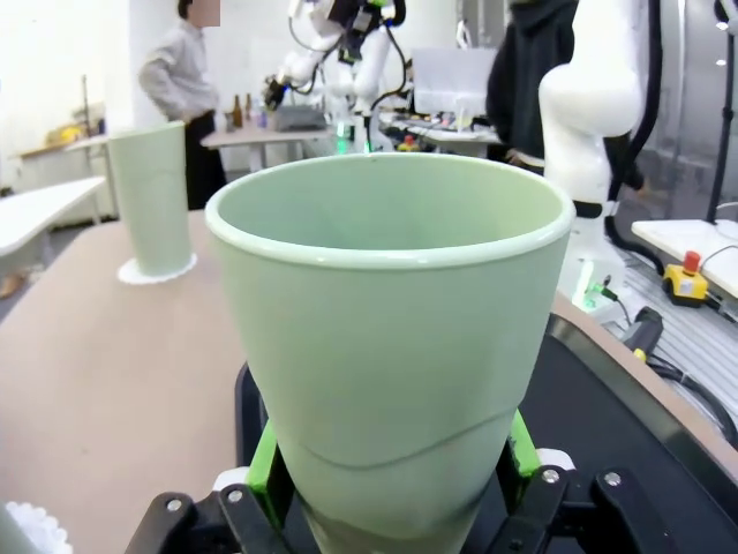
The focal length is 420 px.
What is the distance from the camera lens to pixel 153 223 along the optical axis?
39.1 centimetres

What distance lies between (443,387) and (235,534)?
6.0cm

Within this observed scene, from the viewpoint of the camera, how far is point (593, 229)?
581 mm

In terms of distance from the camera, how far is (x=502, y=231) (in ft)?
0.349

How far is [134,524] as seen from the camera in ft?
0.552

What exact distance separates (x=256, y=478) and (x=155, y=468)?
150mm

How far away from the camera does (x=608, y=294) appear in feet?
1.925

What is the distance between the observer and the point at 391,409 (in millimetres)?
72

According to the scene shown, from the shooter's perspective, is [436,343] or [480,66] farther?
[480,66]

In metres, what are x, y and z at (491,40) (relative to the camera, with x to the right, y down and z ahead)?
(1.341, -2.636, 3.914)

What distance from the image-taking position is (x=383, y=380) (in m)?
0.068

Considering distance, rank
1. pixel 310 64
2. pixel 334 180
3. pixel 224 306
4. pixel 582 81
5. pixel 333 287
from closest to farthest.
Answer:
pixel 333 287 → pixel 334 180 → pixel 224 306 → pixel 582 81 → pixel 310 64

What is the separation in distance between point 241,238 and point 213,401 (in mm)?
229

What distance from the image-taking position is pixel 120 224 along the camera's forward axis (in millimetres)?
596

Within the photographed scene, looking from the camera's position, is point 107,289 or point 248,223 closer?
point 248,223

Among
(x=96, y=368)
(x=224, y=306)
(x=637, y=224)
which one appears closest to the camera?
(x=96, y=368)

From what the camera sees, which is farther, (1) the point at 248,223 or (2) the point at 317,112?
(2) the point at 317,112

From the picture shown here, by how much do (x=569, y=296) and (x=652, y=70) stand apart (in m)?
0.372

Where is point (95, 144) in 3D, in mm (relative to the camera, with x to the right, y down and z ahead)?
(-2058, -1043, 2575)

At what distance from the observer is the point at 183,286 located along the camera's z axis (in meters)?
0.407

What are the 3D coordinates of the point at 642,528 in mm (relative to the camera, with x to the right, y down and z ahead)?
(61, 55, 68)

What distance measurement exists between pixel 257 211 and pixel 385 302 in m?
0.057

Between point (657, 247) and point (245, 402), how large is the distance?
91.2cm
